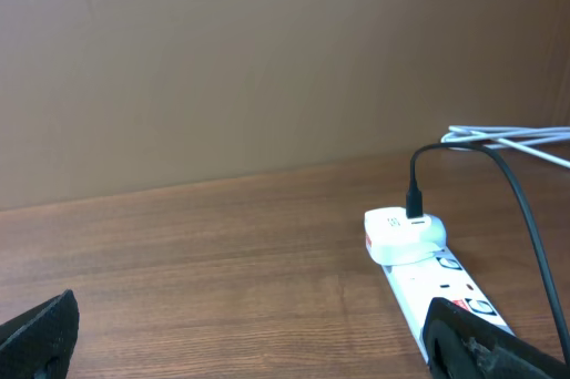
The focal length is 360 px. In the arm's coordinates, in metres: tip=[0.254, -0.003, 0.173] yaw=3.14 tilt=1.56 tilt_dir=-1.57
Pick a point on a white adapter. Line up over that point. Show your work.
White adapter: at (406, 245)
Where the gripper would land: below the picture
Offset right in the picture ~ 0.118 m
Offset up in the picture ~ 0.194 m
Picture right, in the arm's axes = (cos(yaw), sin(yaw)) = (cos(3.14), sin(3.14)) = (-1.000, 0.002)
Picture up, in the arm's axes = (-sin(yaw), cos(yaw)) = (-0.002, -1.000)
Move = offset right * picture right + offset up * picture up = 0.118 * (-1.000, 0.002) + 0.194 * (-0.002, -1.000) = (-0.118, -0.194) m
Goal = tip + move = (0.254, -0.003) + (-0.118, -0.194) = (0.136, -0.197) m
Length of the move = sqrt((-0.118)**2 + (-0.194)**2) = 0.227 m
Lined up already (within 0.02 m)? 0.227 >= 0.02, so no
